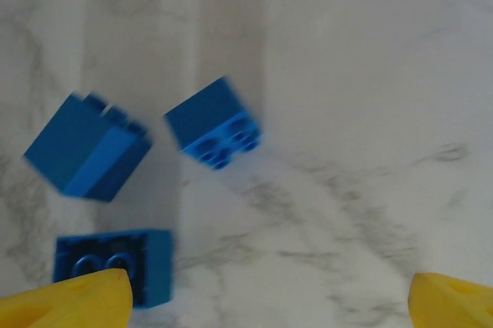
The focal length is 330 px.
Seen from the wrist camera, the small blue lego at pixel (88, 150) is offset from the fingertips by 3.1 inches to the left.
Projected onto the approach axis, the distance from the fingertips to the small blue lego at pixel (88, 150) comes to 2.4 inches.
